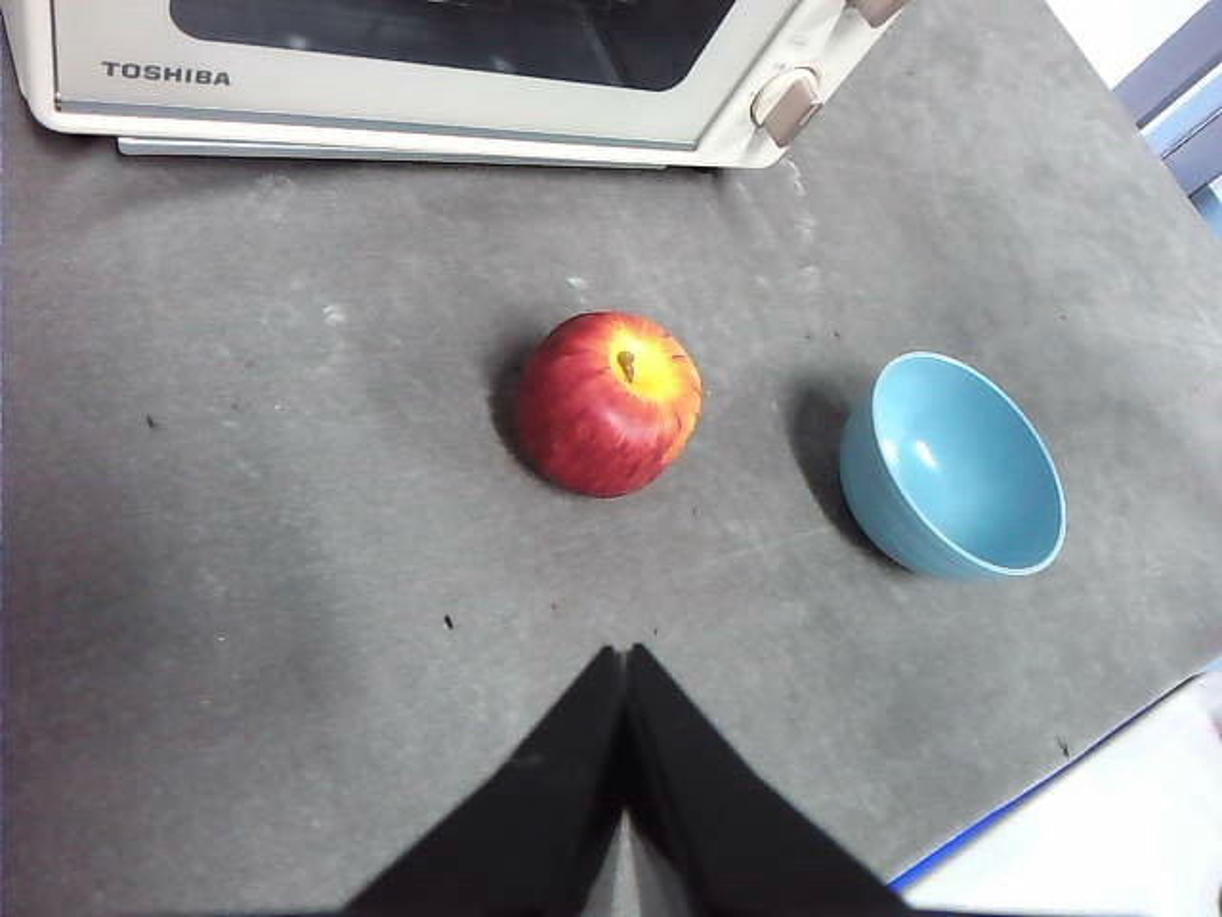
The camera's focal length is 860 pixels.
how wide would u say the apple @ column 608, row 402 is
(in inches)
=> Best guess: 3.1 in.
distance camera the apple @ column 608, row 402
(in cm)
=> Depth: 32.7 cm.
